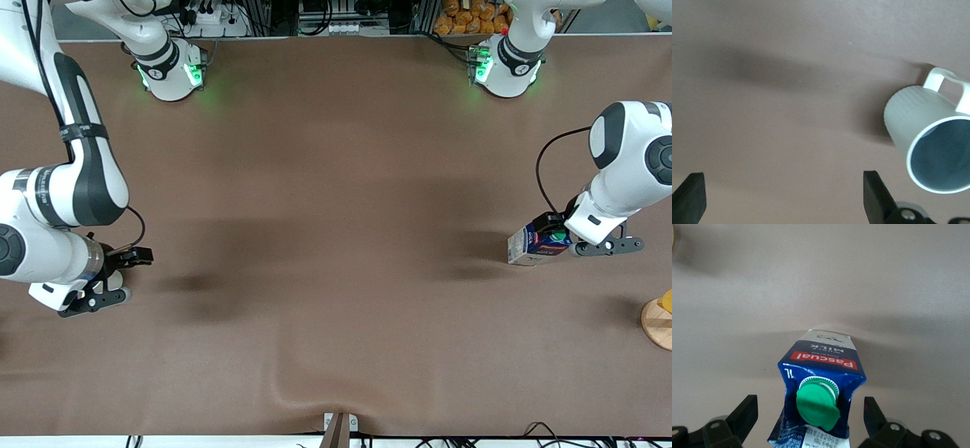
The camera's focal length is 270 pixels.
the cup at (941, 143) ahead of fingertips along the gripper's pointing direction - 0.142 m
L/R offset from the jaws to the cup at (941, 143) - 0.173 m right
